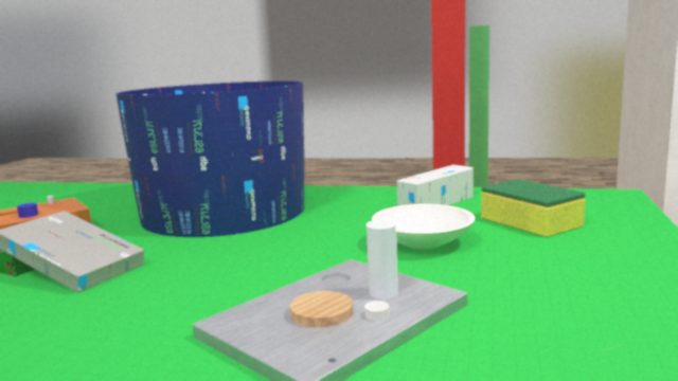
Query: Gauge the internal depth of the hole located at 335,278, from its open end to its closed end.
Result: 4 millimetres
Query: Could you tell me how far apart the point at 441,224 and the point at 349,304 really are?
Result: 235 millimetres
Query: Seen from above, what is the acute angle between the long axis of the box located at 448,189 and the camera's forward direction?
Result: 48°
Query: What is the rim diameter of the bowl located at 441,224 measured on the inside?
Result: 97 millimetres
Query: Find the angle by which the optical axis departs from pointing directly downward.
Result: 77°
